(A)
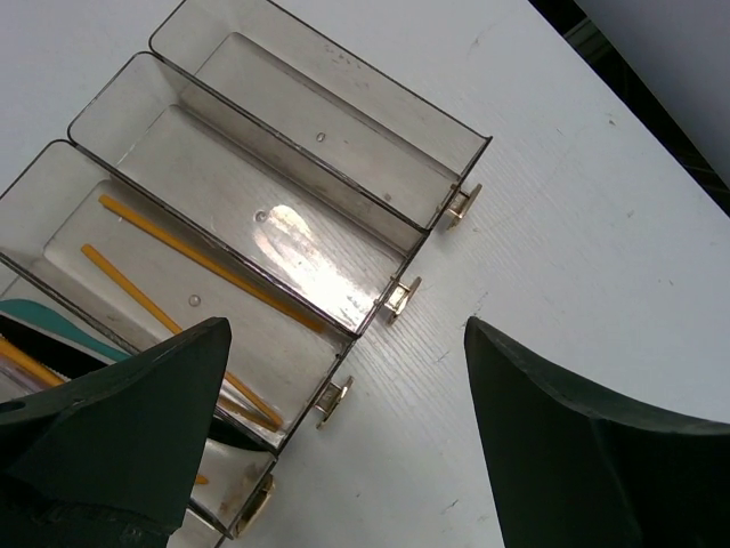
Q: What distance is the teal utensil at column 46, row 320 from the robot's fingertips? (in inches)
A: 10.5 inches
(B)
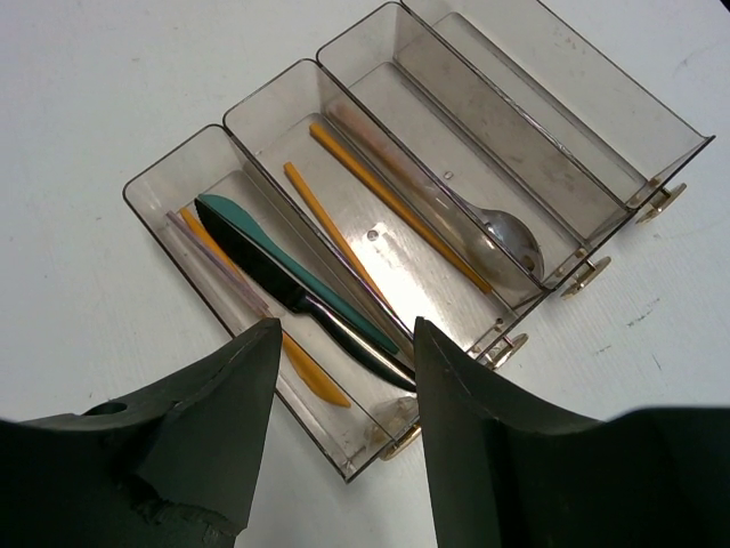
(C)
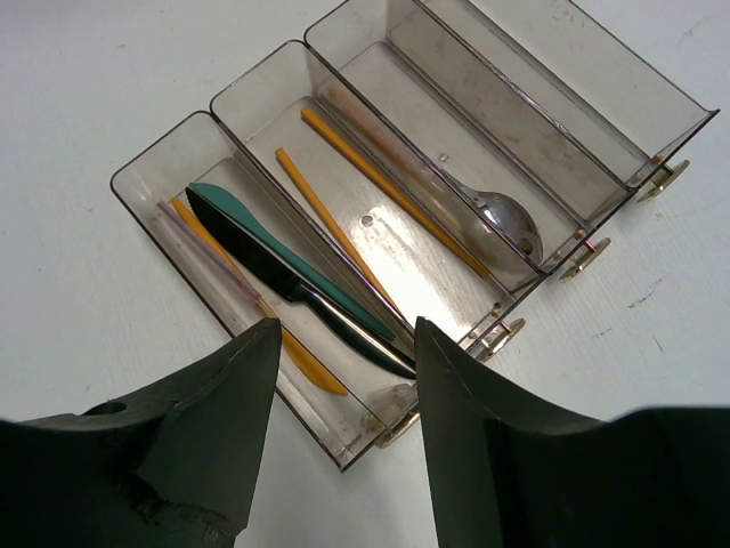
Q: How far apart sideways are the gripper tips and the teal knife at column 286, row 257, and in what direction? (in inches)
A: left: 2.0 inches
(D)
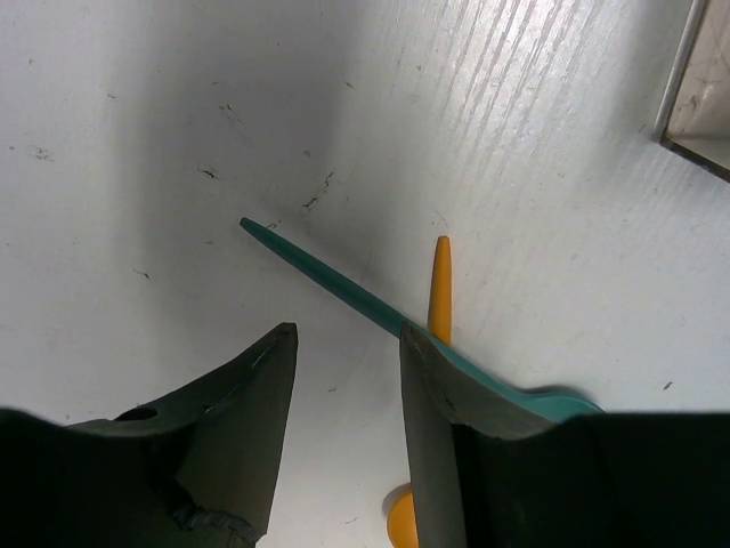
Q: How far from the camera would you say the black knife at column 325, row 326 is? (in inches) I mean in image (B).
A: 12.4 inches
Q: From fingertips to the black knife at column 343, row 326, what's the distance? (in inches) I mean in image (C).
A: 6.3 inches
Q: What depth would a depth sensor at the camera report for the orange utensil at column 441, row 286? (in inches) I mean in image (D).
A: 6.4 inches
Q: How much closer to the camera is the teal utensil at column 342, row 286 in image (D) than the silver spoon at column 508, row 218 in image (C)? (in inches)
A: 6.4 inches
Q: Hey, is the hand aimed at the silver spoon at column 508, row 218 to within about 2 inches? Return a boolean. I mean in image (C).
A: false
